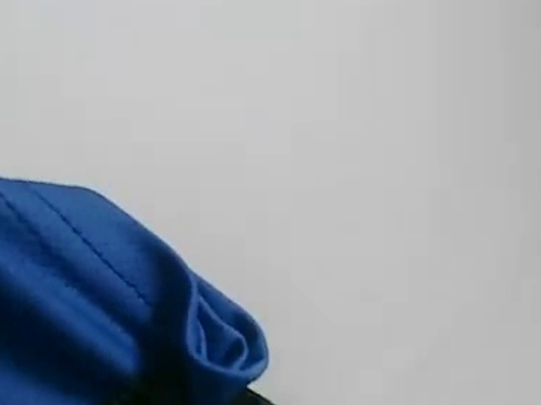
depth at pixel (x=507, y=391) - 65.2 cm.
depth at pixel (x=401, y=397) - 67.1 cm.
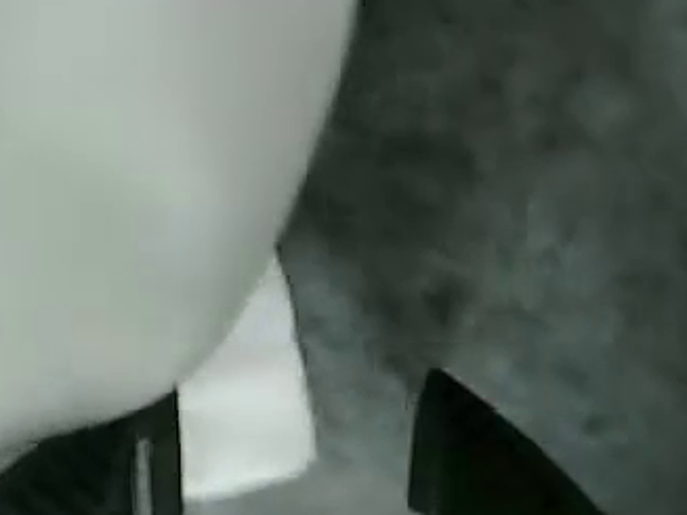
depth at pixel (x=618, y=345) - 13.2 cm.
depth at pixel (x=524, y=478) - 10.4 cm.
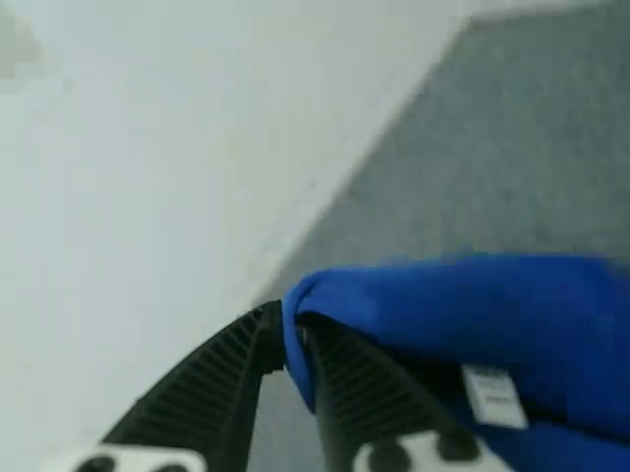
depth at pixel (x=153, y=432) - 8.3 cm.
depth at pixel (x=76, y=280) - 45.9 cm.
